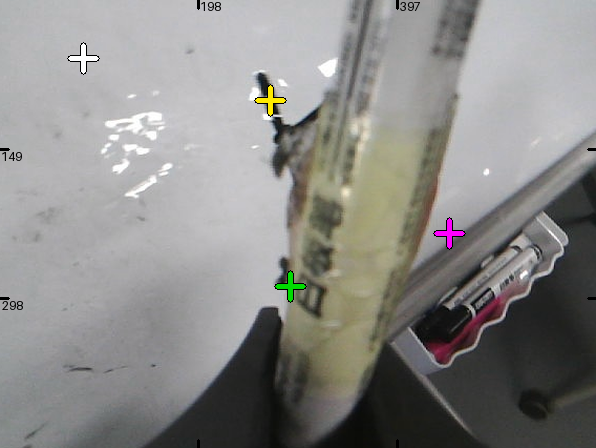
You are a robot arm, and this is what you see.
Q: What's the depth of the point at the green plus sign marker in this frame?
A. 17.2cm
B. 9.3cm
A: B
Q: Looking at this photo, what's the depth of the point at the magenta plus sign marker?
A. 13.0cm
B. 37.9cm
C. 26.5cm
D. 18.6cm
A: C
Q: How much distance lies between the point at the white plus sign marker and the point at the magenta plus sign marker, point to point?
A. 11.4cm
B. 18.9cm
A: B
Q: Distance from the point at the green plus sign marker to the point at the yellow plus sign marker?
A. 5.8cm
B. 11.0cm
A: B
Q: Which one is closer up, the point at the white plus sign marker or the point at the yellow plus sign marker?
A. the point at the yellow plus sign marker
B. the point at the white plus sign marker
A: B
